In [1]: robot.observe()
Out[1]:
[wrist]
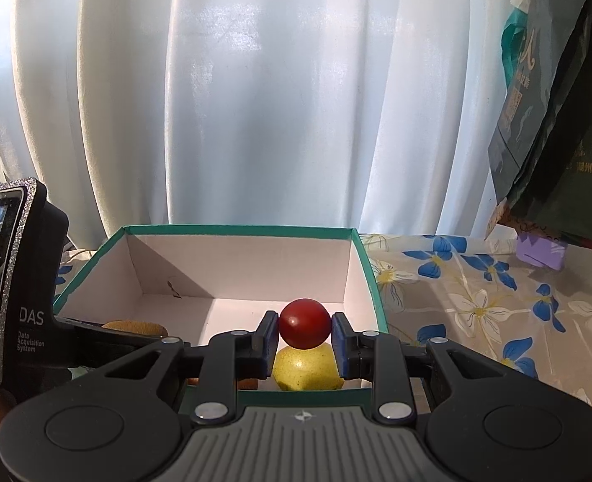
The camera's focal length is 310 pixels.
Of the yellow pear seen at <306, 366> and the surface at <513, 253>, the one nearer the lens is the yellow pear seen at <306, 366>.
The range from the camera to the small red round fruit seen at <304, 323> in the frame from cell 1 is 131 millimetres.
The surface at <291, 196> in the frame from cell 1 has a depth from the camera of 530 millimetres.
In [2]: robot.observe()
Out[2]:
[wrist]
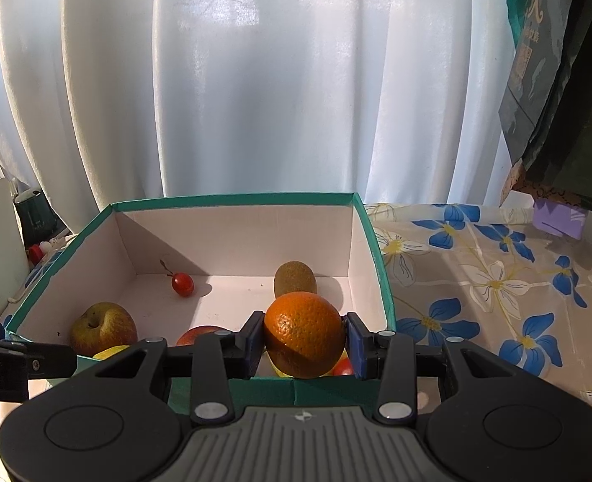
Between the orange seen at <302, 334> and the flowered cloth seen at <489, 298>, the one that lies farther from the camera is the flowered cloth.
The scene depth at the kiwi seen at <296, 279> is 309 millimetres.
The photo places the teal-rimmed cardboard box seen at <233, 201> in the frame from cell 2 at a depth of 316 millimetres.
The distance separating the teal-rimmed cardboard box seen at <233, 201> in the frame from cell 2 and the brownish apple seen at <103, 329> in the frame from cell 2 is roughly 180 millimetres.
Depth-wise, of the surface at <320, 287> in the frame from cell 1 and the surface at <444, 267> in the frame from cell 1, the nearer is the surface at <320, 287> in the frame from cell 1.
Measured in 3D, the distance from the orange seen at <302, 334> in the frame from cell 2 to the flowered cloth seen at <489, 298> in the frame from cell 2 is 303 millimetres.
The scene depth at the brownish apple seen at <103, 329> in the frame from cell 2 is 228 millimetres.
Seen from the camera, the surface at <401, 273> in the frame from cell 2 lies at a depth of 362 millimetres.
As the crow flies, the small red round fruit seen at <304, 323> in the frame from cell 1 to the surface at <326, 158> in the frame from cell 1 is 406 millimetres.
